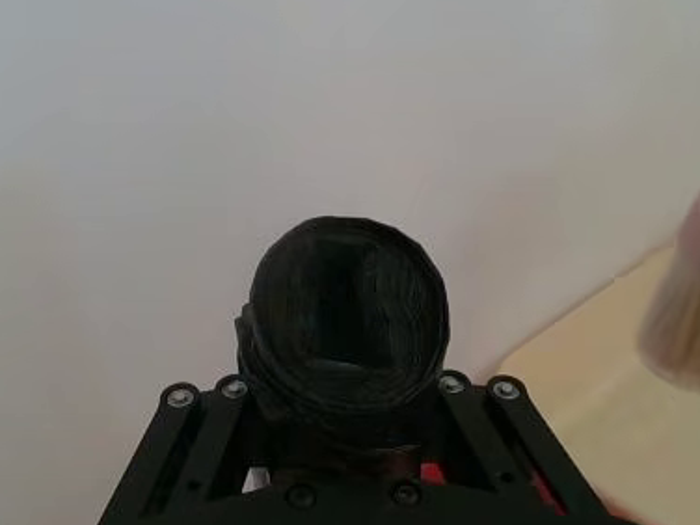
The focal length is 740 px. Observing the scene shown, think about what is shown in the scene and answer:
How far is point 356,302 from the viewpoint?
0.150 m

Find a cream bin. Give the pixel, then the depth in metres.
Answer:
[689, 471], 0.484 metres

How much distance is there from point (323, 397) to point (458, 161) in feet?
0.904

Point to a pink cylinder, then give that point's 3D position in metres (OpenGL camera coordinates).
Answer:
(693, 309), at (0.129, -0.018, -0.282)

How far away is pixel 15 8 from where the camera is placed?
213 millimetres

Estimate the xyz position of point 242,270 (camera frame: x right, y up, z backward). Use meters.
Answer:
(-0.047, -0.004, -0.316)

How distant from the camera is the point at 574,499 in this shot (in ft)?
0.436

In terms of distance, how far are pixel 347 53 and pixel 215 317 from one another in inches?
5.00

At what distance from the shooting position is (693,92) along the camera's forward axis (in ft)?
1.853

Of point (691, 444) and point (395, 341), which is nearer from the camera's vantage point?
point (395, 341)

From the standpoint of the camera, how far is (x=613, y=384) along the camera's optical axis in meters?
0.558

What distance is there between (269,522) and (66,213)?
167 millimetres

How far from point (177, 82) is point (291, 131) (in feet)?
0.199

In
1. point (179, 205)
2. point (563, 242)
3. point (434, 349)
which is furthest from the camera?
point (563, 242)

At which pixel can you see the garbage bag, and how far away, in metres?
(343,306), 0.150 metres

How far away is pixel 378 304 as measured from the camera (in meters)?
0.150

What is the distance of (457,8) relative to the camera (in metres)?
0.353

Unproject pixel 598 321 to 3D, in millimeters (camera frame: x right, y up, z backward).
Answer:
(180, -42, -541)

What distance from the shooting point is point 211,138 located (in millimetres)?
281

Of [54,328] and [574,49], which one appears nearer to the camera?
[54,328]
